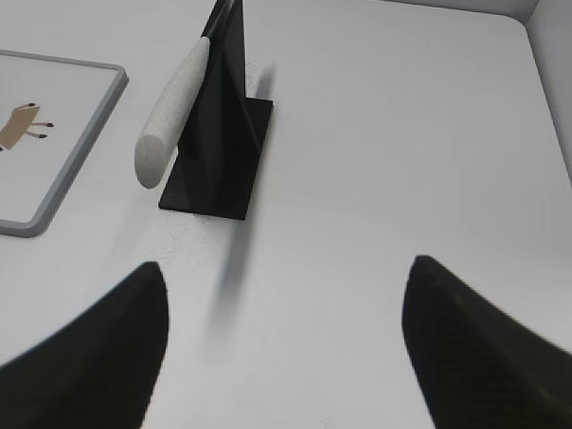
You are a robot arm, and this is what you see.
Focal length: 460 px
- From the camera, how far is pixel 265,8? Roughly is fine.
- 60 centimeters
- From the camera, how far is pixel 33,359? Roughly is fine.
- 8 centimeters
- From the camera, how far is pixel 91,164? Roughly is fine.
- 44 centimeters
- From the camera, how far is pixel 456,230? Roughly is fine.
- 42 centimeters
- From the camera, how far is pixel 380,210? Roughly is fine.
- 43 centimeters
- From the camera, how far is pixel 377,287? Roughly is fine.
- 38 centimeters
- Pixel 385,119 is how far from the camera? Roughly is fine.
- 49 centimeters
